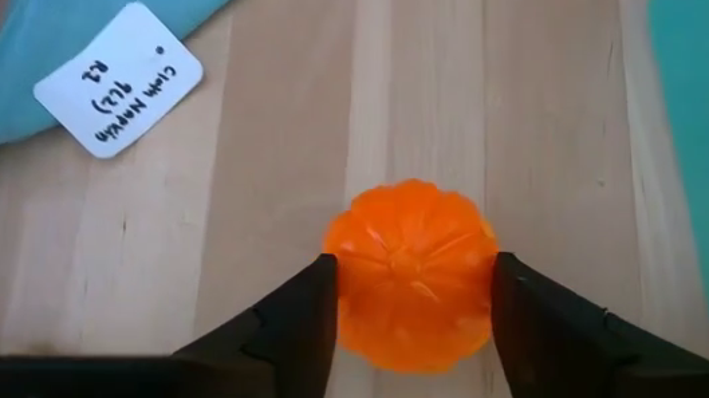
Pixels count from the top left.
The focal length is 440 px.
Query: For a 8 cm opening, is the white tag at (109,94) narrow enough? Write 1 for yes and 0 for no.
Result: 1
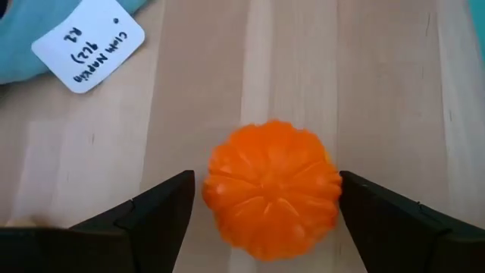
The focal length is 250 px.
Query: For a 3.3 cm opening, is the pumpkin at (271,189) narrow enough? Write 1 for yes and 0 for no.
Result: 0
